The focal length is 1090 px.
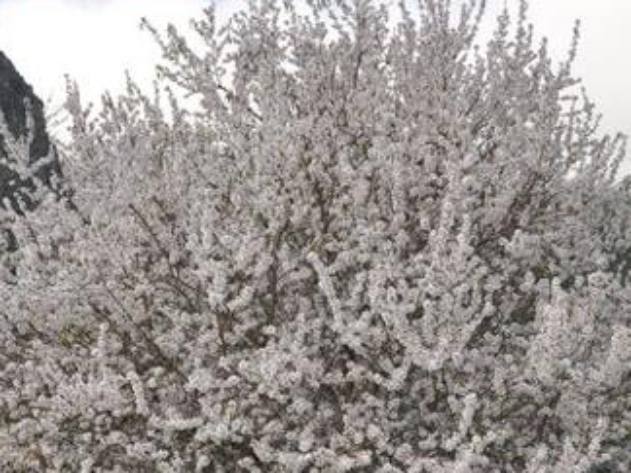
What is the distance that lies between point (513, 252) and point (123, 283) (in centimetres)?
197

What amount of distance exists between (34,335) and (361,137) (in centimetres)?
214

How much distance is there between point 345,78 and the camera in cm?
642

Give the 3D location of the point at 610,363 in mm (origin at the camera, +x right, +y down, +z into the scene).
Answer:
(1242, 535, 4671)

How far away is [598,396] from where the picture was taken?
5290 mm

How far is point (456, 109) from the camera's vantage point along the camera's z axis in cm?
603

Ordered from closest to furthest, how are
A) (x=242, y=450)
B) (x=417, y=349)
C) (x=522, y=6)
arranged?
1. (x=417, y=349)
2. (x=242, y=450)
3. (x=522, y=6)

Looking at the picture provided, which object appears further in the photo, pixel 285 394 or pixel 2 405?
pixel 2 405

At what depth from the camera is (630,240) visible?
7199 millimetres

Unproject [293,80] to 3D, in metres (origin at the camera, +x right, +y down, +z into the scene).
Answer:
(-0.14, -0.94, 6.65)

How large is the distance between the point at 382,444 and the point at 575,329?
1.15 metres

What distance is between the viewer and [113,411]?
5122 millimetres

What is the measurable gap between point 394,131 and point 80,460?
2.48 metres

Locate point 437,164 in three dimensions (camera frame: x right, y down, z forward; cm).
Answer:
(66, -39, 600)

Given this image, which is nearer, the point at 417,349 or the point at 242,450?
the point at 417,349

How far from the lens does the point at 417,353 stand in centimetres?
448

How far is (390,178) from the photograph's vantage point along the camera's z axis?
556cm

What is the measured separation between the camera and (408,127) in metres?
6.13

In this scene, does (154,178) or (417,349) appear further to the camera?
(154,178)

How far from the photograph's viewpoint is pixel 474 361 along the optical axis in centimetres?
508

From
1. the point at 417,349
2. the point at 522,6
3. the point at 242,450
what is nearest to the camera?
the point at 417,349

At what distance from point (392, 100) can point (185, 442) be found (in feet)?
7.99

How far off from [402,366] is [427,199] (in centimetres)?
146
